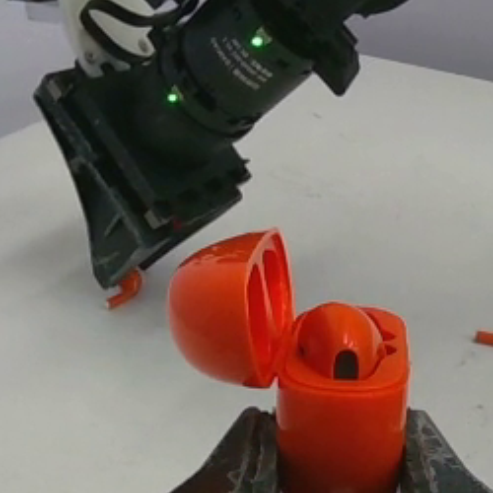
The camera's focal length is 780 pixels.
Question: How much distance separates the camera from the lid at [231, 298] (centimeters)? Reply in plain English.
Answer: About 11.7 centimeters.

Question: How wide is the lid at [231, 298] where the fingers would close on it (centimeters)? Reply in plain English.
Answer: Something like 2.1 centimeters.

